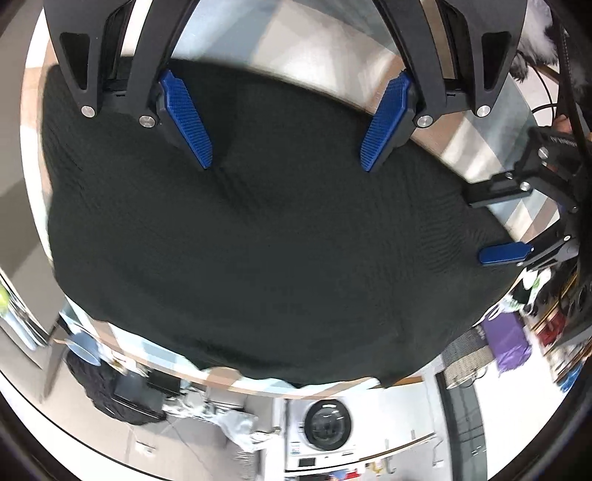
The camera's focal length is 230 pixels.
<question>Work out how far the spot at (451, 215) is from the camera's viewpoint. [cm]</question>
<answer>12.8</answer>
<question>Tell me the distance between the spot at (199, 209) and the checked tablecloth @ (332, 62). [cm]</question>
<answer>10.7</answer>
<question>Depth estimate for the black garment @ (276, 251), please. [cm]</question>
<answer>14.2</answer>
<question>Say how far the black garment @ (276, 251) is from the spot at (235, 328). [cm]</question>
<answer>10.6</answer>
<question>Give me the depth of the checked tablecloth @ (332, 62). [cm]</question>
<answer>8.5</answer>
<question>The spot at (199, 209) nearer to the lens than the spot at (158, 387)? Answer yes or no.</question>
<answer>Yes.</answer>
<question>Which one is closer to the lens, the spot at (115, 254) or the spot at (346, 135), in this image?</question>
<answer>spot at (346, 135)</answer>
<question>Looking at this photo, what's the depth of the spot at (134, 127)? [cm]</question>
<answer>9.7</answer>
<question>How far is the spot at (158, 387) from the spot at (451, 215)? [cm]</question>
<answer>111.9</answer>
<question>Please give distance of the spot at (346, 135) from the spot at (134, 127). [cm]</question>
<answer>11.7</answer>
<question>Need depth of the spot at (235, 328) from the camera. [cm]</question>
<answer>19.6</answer>
